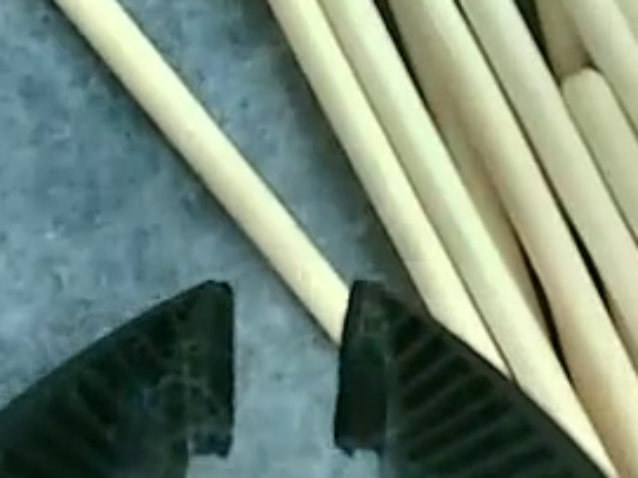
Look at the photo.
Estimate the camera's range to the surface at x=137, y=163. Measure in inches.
The surface at x=137, y=163 sits about 5.3 in away.
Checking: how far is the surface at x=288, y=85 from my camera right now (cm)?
I'd estimate 13.5 cm.
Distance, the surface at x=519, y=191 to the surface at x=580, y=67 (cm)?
They're about 1.8 cm apart.
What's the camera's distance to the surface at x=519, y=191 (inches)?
Depth: 5.4 in.
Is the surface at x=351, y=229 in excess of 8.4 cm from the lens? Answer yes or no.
Yes
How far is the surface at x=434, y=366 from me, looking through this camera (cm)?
11.0 cm.
